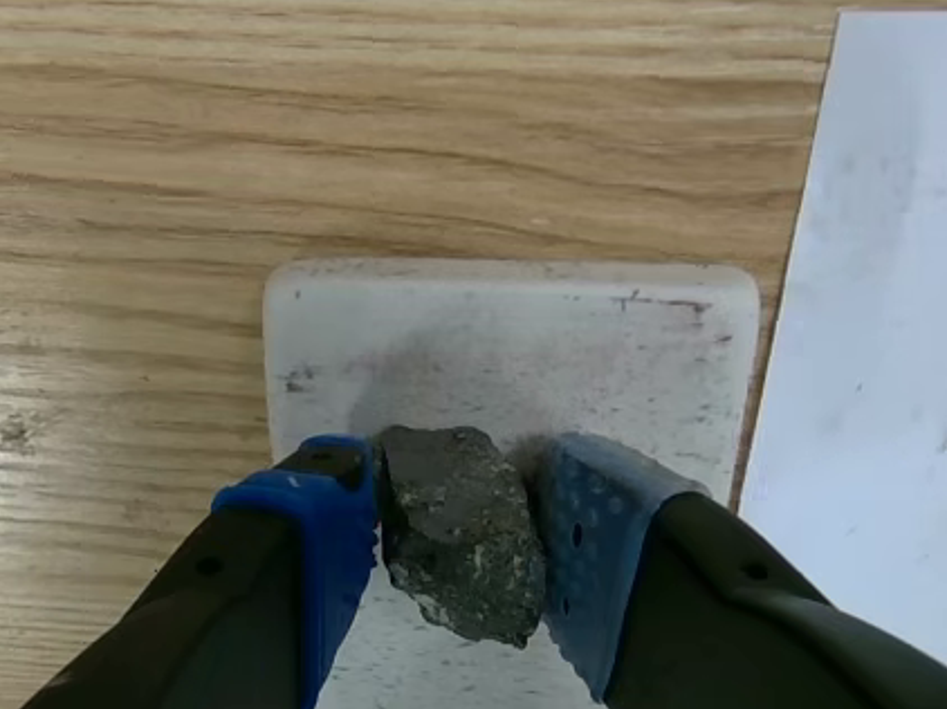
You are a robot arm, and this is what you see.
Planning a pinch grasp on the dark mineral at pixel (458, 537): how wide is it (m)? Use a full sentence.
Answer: For the dark mineral at pixel (458, 537), the width is 0.021 metres.
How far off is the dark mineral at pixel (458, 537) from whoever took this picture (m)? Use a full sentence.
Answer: Judging by eye, the dark mineral at pixel (458, 537) is 0.120 metres from the camera.
